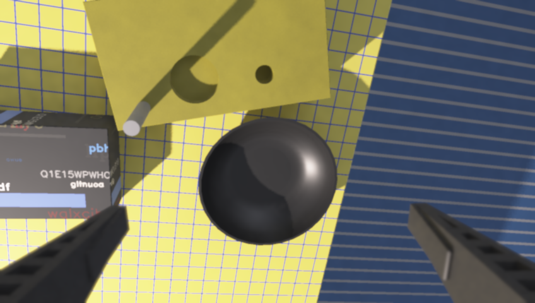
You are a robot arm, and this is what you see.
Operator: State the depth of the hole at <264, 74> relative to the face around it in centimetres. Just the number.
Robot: 1.8
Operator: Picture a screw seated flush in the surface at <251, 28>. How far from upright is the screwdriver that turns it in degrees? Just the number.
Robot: 0
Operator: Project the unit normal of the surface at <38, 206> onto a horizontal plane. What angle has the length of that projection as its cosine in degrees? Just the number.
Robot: 90
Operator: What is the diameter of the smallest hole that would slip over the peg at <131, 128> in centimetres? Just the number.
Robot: 1.2
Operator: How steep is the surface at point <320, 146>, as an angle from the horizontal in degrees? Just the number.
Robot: 61
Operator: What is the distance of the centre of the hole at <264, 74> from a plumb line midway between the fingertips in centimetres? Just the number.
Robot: 3.7
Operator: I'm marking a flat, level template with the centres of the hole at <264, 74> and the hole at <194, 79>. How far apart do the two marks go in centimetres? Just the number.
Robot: 6.6
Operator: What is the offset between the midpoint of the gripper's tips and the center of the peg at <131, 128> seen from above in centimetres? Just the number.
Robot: 8.1
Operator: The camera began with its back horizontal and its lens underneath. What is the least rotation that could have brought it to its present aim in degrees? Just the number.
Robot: 22
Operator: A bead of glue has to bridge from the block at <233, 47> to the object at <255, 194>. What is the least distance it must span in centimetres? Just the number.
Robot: 1.5
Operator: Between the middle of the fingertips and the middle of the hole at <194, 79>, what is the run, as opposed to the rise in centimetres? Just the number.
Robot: 2.9
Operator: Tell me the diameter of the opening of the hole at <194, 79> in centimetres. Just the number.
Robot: 4.5
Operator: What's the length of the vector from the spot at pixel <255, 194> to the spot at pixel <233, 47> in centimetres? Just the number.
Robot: 18.7
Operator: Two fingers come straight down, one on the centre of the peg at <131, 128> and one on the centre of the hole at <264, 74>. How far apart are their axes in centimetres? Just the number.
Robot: 11.7
